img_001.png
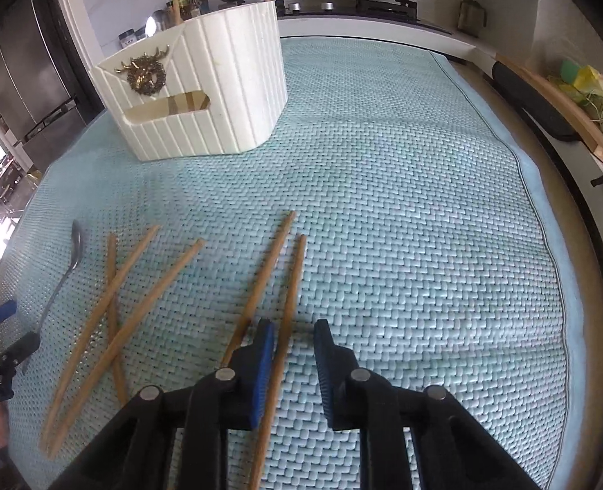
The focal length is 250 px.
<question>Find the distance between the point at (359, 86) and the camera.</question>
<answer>about 273 mm</answer>
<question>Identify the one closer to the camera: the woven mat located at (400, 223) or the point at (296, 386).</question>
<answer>the point at (296, 386)</answer>
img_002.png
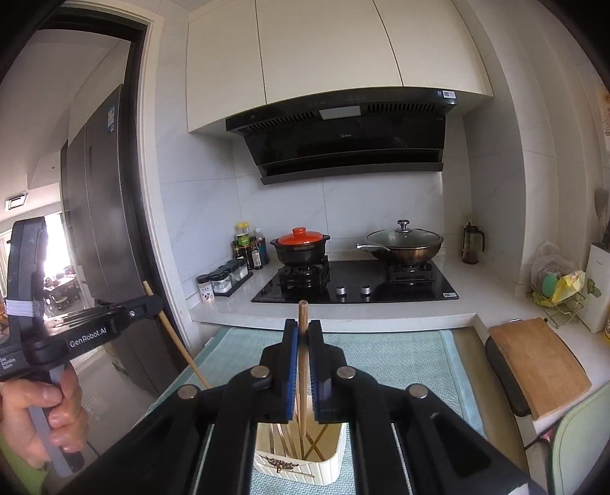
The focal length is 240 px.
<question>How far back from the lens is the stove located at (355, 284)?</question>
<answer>about 899 mm</answer>
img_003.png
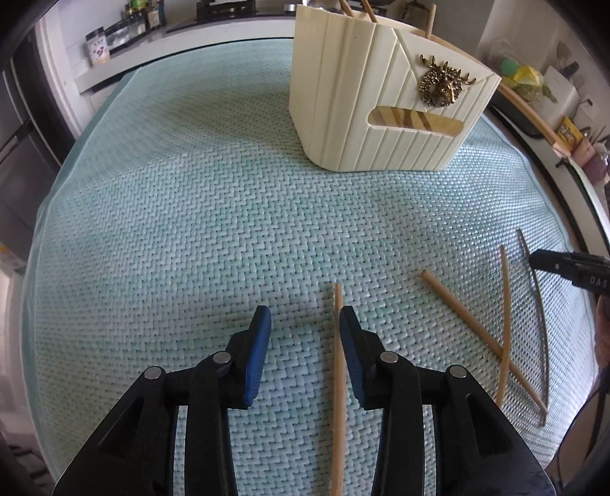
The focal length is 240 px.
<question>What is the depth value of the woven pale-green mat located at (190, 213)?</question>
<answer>about 159 mm</answer>
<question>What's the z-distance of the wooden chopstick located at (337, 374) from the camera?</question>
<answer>about 120 mm</answer>
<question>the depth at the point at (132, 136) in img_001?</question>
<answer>about 191 mm</answer>
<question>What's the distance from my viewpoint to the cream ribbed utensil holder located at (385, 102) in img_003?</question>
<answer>about 126 mm</answer>
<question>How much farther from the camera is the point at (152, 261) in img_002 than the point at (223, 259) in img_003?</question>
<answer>598 mm</answer>
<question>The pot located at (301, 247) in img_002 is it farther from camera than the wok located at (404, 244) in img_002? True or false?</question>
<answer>true</answer>
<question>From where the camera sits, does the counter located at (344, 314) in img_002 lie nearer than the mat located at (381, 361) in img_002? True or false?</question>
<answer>false</answer>
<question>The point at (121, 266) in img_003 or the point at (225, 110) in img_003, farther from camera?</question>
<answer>the point at (225, 110) in img_003</answer>
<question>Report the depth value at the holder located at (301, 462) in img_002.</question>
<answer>about 232 mm</answer>
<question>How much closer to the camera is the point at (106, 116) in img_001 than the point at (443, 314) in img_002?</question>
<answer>249 mm</answer>
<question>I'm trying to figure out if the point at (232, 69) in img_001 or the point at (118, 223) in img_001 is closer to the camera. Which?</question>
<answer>the point at (232, 69) in img_001</answer>
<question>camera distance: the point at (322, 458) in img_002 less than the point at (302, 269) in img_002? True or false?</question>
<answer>true</answer>
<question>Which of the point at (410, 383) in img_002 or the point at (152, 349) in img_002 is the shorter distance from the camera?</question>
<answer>the point at (410, 383) in img_002</answer>
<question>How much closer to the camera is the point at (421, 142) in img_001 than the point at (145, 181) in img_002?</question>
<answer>443 mm</answer>
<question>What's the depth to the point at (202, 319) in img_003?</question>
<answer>about 128 mm</answer>
